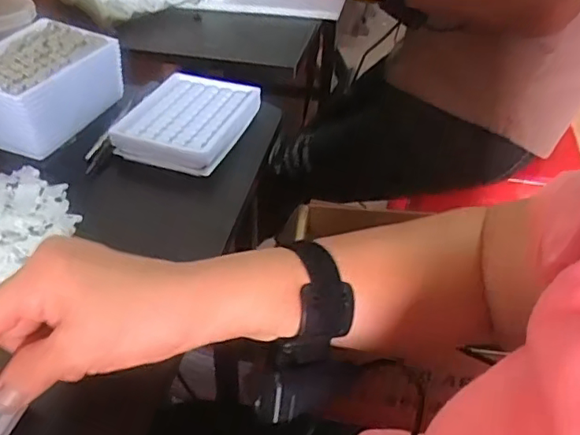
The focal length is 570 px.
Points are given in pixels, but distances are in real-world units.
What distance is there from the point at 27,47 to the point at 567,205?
463 millimetres

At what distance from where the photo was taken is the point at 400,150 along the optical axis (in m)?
0.967

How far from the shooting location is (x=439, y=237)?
1.256 feet

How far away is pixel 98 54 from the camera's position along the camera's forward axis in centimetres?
52.2

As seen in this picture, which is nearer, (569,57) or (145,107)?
(145,107)

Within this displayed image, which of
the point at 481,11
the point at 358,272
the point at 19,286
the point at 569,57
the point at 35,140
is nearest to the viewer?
the point at 19,286

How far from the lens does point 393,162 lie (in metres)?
0.991

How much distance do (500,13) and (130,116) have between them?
50.7 cm

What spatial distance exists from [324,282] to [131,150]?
0.255 m

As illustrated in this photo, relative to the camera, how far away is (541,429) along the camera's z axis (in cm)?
21.3

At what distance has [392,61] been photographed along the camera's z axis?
0.998 meters

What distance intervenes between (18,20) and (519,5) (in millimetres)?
594

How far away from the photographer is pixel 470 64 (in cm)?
85.5

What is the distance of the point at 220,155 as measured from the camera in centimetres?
49.9

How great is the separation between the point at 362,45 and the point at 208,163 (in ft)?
7.112

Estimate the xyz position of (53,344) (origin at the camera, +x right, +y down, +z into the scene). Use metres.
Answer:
(-0.114, 0.061, 0.268)

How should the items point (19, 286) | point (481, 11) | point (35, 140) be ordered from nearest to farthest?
point (19, 286)
point (35, 140)
point (481, 11)

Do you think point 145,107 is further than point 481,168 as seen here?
No

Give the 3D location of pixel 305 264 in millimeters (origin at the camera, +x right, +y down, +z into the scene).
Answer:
(9, 27, 333)

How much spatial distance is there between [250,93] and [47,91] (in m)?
0.192

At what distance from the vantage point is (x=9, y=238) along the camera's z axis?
0.416m

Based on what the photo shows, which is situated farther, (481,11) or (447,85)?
(447,85)

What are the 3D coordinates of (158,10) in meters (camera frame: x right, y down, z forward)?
(-0.171, -0.268, 0.730)
